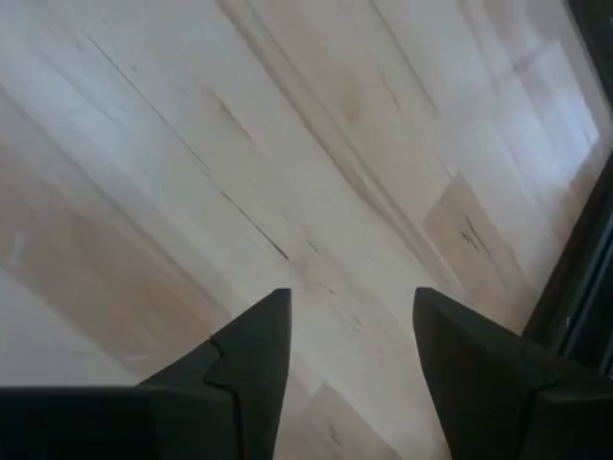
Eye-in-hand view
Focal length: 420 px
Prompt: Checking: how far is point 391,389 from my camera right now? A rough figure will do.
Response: 7 inches.

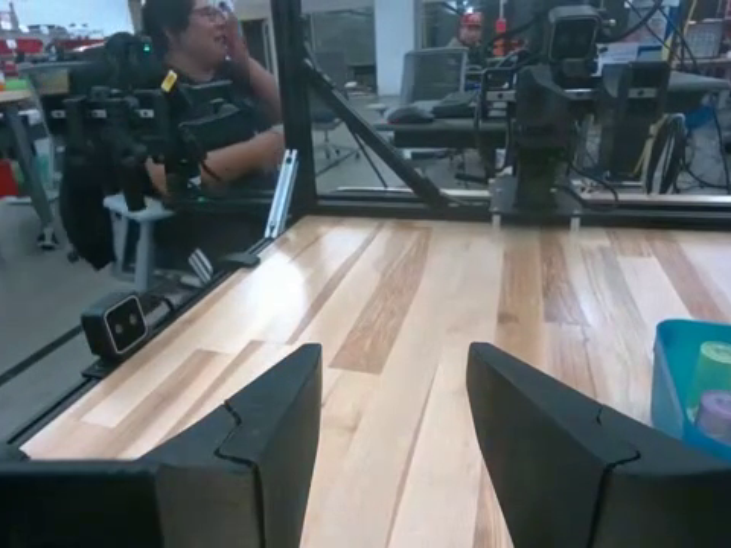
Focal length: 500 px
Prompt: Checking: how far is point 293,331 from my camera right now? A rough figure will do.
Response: 19 inches.

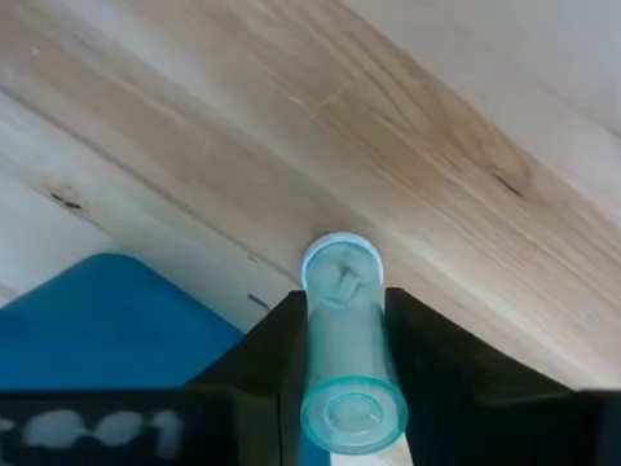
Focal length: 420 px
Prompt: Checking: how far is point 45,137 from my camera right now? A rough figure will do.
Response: 5 inches.

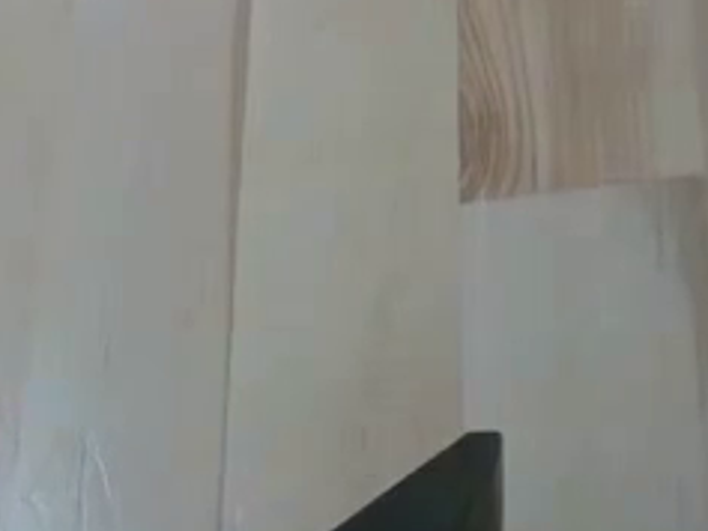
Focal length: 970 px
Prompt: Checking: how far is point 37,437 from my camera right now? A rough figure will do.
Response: 8 inches.

